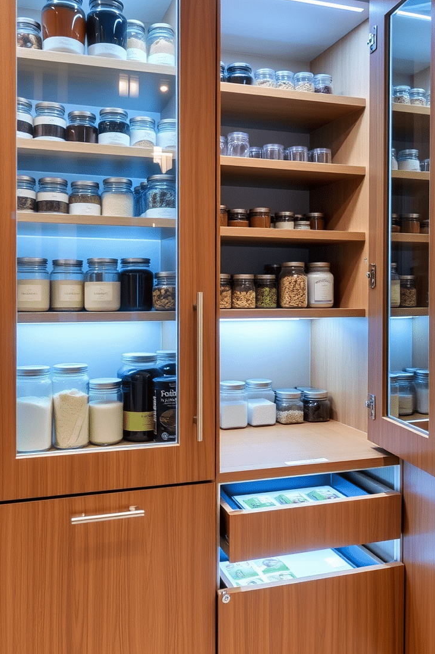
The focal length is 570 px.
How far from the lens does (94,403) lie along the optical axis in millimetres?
1489

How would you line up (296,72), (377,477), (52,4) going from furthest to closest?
(296,72), (377,477), (52,4)

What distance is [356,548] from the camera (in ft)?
6.02

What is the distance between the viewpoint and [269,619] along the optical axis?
156cm

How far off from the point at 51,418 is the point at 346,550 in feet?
3.47

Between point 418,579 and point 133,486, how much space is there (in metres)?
0.86

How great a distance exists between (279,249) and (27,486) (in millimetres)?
1286

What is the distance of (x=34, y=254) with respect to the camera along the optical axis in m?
1.41

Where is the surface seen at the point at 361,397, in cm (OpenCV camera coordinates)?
(49, 24, 194)

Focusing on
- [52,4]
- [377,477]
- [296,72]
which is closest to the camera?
[52,4]

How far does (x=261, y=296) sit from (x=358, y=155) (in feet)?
1.94

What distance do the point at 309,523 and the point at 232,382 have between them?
613 mm

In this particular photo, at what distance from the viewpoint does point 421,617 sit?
1584 millimetres

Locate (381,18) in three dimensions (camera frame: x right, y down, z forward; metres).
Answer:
(0.48, -0.91, 1.66)

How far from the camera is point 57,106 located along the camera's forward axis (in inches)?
56.7

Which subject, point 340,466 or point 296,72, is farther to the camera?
point 296,72

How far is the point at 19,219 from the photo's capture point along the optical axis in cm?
137

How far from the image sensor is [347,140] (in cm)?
202

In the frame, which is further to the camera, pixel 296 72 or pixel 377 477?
pixel 296 72

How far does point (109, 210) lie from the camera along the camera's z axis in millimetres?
1497

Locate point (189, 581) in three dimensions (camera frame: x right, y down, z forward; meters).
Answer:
(-0.07, 0.67, 1.50)

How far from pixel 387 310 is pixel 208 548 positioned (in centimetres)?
84

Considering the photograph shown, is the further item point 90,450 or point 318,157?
point 318,157
